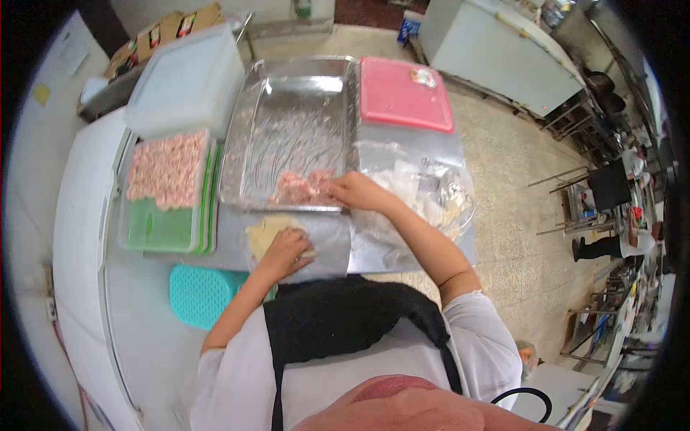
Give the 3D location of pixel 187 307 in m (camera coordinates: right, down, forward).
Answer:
(-0.620, 0.354, 0.662)

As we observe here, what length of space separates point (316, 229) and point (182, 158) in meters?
0.38

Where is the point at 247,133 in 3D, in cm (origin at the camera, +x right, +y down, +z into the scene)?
(-26.7, -23.6, 54.3)

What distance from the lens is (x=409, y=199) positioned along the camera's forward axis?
51.2 cm

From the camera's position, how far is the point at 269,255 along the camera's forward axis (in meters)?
0.42

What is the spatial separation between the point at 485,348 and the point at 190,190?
1.871ft

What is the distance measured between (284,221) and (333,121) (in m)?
0.31

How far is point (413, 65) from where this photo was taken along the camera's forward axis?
2.179 feet

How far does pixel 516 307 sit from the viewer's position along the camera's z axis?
4.586 ft

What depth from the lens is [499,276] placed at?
1420 mm

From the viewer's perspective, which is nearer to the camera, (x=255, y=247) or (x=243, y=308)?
(x=243, y=308)

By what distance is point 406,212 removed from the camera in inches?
14.69

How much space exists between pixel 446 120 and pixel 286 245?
607 millimetres

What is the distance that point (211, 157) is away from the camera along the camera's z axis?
18.14 inches

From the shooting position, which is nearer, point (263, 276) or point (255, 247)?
point (263, 276)

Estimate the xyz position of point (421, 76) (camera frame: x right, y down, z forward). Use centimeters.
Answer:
(28.0, -51.1, 64.1)

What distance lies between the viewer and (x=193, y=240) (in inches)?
14.98

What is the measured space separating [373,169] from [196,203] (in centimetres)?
41.5

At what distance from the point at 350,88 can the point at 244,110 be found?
308 millimetres

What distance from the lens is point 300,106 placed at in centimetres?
58.2
